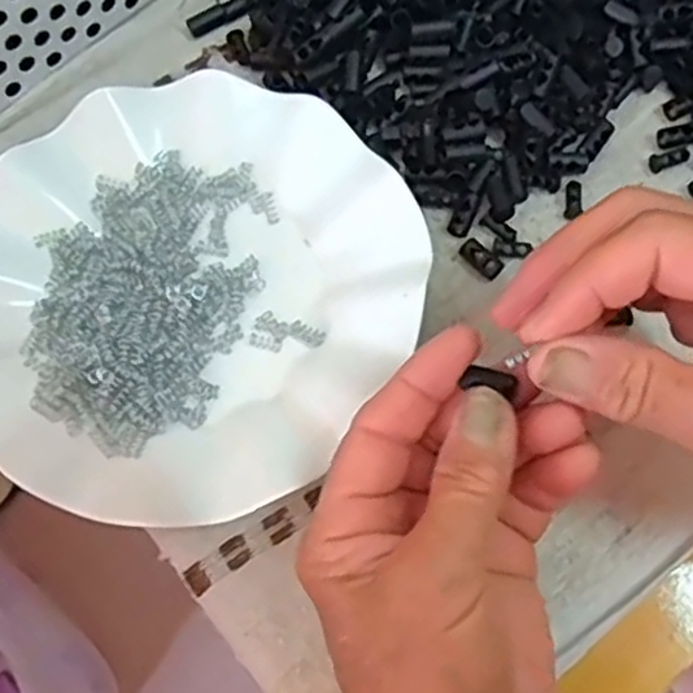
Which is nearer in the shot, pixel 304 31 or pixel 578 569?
pixel 578 569

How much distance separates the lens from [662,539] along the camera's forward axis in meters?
0.292

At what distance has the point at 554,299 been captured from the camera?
0.232 meters

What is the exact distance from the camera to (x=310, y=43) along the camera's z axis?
0.348 metres

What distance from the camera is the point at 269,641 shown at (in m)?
0.294

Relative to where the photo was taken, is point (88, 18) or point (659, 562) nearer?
point (659, 562)

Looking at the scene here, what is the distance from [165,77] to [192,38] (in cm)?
2.3

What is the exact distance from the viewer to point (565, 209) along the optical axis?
33.9 centimetres

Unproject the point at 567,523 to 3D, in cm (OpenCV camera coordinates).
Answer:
(8.3, 6.6, 29.9)

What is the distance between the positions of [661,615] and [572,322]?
1.673 ft

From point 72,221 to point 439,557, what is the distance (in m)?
0.218

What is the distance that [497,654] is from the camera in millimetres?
229

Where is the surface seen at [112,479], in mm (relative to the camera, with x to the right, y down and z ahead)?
(-86, 49, 301)

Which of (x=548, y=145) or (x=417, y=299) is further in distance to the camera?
(x=548, y=145)

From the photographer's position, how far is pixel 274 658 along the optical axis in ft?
0.961

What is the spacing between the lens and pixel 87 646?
74.3 centimetres

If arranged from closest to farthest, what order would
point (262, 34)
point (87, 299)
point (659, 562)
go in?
point (659, 562) → point (87, 299) → point (262, 34)

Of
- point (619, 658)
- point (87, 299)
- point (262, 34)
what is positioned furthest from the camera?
point (619, 658)

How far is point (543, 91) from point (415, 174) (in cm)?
6.5

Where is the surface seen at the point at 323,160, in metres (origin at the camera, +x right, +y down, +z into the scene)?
(-0.009, -0.078, 0.340)

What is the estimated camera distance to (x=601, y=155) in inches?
13.76

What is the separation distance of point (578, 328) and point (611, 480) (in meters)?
0.094

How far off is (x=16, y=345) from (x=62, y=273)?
35 millimetres
